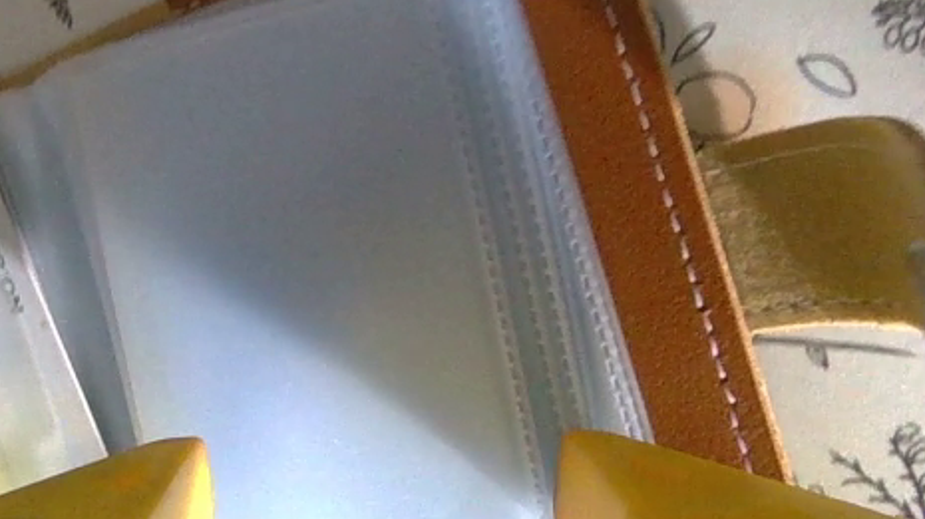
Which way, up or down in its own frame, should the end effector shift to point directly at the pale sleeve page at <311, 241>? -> Up.
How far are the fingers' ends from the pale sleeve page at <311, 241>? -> 0.031 m.
